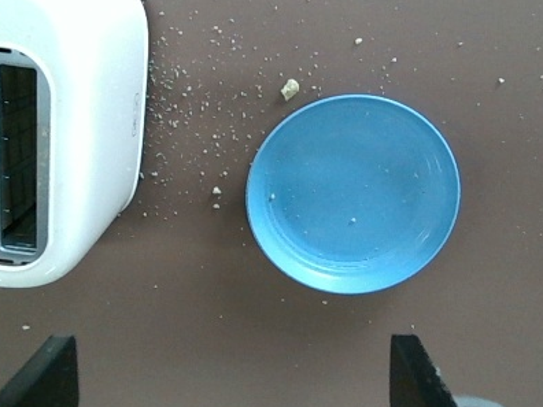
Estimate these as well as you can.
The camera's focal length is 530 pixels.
Would rotating the camera to the left push the blue plate @ x=354, y=193 further from the centre of view?
Options: yes | no
Answer: yes
If a hook dragged the white toaster @ x=80, y=99 horizontally until it lined up with the picture's centre, would it move left or right?
Options: right | left
Answer: right
